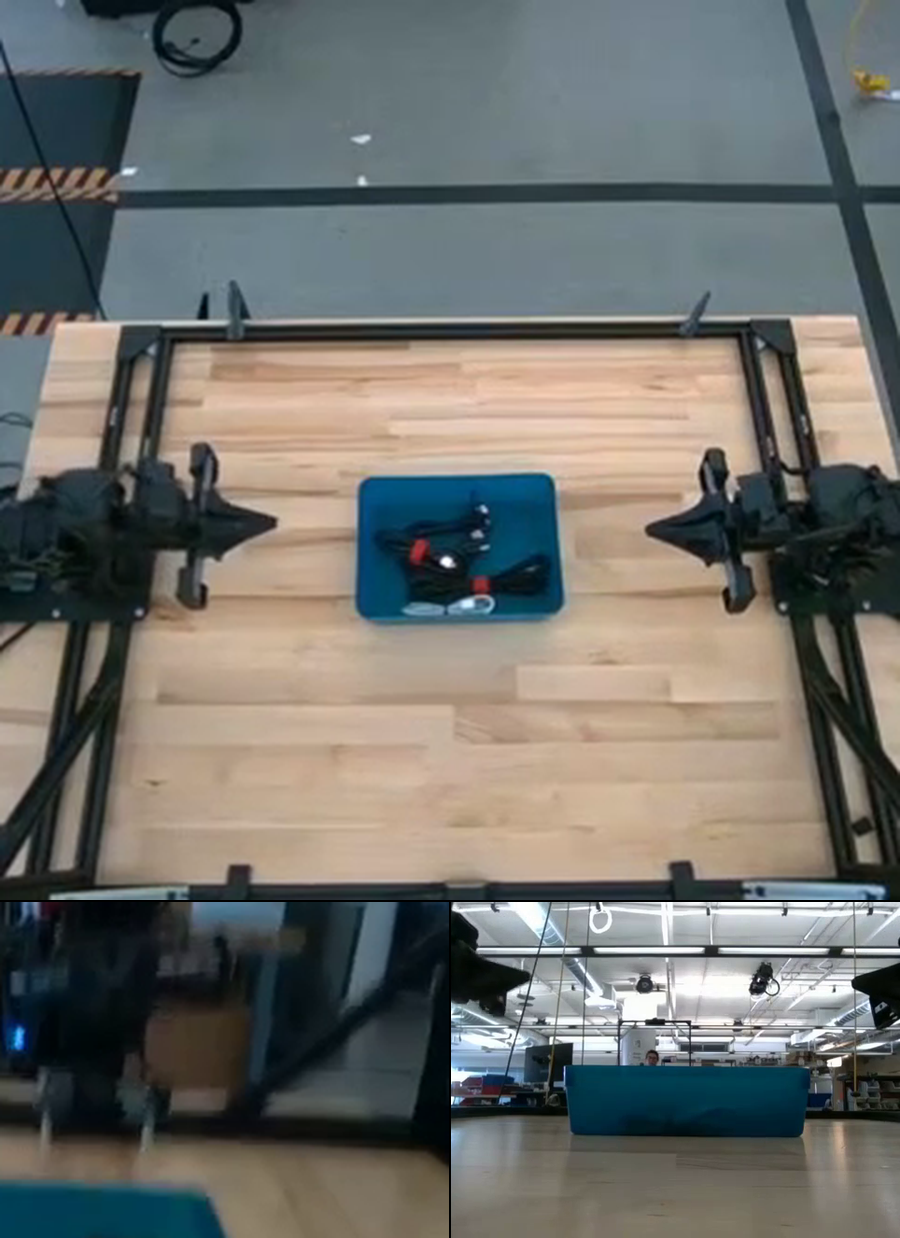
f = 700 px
Need to know the nearer one: point (11, 1143) or point (183, 1200).

point (183, 1200)

What depth would a depth sensor at the camera report for point (295, 1072)? (in centimeters) Digits only.

77.9

Let me check the distance from point (354, 1178) to point (295, 1072). (in centimeters) Digits only.

13.1

Give me the depth of point (246, 1056). (in centimeters) Digits only.

260.7

What distance is there between point (167, 1226) and point (183, 1200)? (in centimeters) Digits only.

2.0

Quick one: depth of point (354, 1178)? (in centimeters) Digits only.

71.6

what is distance of point (167, 1226) to the camera
(in centimeters) Digits only.

45.3

